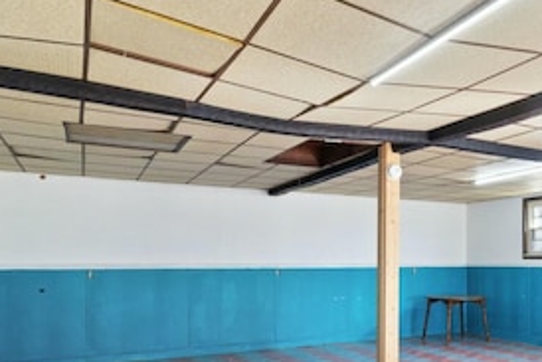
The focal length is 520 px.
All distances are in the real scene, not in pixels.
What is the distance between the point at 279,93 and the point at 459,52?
1439mm

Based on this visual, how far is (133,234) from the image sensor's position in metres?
8.24

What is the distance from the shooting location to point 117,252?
814 centimetres

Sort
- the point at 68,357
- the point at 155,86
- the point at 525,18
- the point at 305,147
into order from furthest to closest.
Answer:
the point at 68,357
the point at 305,147
the point at 155,86
the point at 525,18

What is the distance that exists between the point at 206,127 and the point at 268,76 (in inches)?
57.4

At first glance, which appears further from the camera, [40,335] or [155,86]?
[40,335]

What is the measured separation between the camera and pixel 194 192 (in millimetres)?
8530

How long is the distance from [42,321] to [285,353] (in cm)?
322

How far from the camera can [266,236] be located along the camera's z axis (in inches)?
344

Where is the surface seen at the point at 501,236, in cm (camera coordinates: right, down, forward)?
(424, 98, 893)

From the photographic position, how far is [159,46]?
10.7 feet

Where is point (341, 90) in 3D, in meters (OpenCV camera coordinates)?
(0.52, -0.61, 3.72)

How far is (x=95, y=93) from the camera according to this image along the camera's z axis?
406 centimetres

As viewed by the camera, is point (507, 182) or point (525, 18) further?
point (507, 182)

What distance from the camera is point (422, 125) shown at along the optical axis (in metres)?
4.64

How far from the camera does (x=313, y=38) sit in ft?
9.61

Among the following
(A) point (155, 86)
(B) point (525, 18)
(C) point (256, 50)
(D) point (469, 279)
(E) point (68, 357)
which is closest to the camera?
(B) point (525, 18)

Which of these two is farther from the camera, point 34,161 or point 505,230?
point 505,230

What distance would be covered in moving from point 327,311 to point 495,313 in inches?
123

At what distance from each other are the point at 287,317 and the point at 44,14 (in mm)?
6493

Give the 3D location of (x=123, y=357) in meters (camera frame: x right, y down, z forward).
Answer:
(-1.97, 2.52, 7.86)

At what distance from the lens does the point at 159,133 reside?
210 inches

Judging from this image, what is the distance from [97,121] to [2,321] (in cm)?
392
